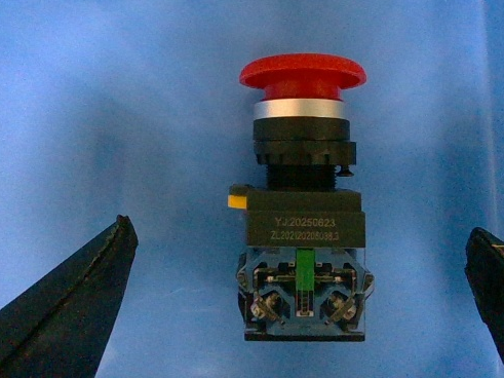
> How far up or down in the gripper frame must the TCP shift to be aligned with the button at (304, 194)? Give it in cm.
up 0.3 cm
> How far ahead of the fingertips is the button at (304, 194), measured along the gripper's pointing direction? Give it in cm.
0.8 cm
